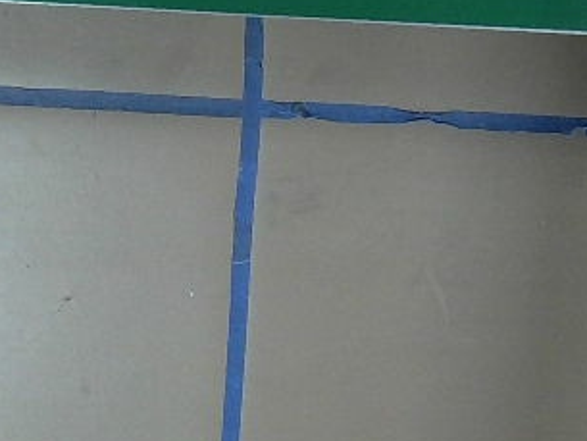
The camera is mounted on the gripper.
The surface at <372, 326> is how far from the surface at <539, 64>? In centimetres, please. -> 17.0 centimetres
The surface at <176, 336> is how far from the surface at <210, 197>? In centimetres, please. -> 8.1 centimetres
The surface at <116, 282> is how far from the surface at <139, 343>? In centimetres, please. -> 3.7 centimetres
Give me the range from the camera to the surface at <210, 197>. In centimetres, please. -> 48.4 centimetres
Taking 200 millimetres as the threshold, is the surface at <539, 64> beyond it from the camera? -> yes
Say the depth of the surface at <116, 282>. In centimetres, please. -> 49.1 centimetres
